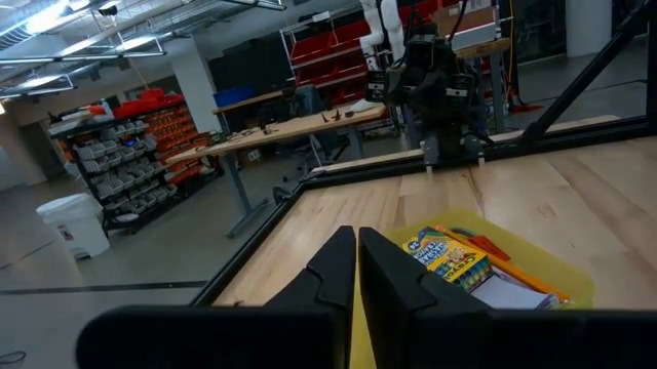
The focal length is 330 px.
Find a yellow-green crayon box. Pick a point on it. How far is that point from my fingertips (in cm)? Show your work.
Where the fingertips would meet: at (361, 245), depth ≈ 11.0 cm
Yellow-green crayon box: at (457, 261), depth ≈ 36.3 cm
Forward = object depth - fingertip depth = 36.3 - 11.0 = 25.3 cm
Right of the fingertips ≈ 12.8 cm
Down from the fingertips ≈ 6.2 cm
Total distance = sqrt(forward^2 + right^2 + down^2) = sqrt(25.3^2 + 12.8^2 + 6.2^2) = 29.0 cm
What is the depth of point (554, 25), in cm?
502.8
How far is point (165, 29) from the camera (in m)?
5.634
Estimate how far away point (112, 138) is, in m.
4.248
